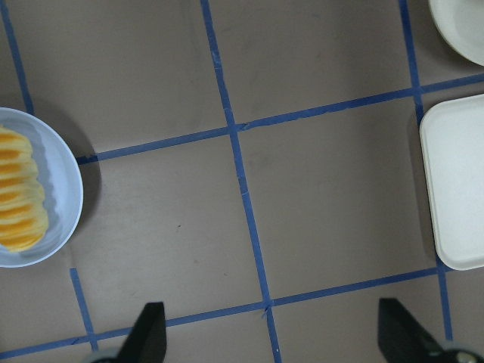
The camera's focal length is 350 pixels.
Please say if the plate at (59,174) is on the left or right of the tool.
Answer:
left
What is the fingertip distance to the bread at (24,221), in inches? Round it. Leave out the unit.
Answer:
15
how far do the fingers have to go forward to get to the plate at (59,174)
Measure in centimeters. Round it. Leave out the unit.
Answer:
30
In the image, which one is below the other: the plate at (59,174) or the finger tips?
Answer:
the finger tips
